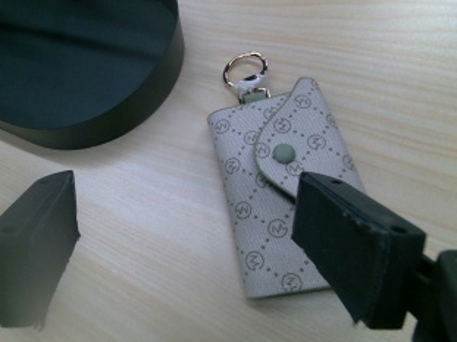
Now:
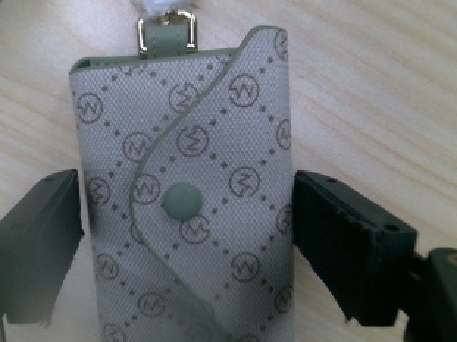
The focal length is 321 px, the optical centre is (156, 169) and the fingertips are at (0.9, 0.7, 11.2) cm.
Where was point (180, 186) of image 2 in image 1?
[281, 145]
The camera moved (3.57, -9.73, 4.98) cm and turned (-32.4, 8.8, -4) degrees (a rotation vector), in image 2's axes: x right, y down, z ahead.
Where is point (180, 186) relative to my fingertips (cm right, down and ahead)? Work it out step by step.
Same point in image 1: (281, 145)
Lens distortion: small
With the camera's turn undone = (281, 145) rotated by (32.4, -8.8, 4) degrees = (256, -53)
Shift in y = -53 - 186 = -239 px
Pixels from centre = -53 - 169 = -222 px
Depth = (focal length * move down - pixels from centre * move ahead) / shift = (321 * (-9.73) - (-222) * 4.98) / (-239) = (-3123.33 - (-1105.56)) / (-239) = -2017.77 / (-239) = 8.4 cm
Right of the camera = (x - centre x) * depth / focal length = (180 - 156) * 8.4 / 321 = 0.6 cm
Down from the camera = (y - centre y) * depth / focal length = (186 - 169) * 8.4 / 321 = 0.4 cm
Offset = (right, down, depth) - fingertips = (0.6, 0.4, 8.4) - (0.9, 0.7, 11.2) = (-0.3, -0.3, -2.8) cm
Between the fingers? maybe
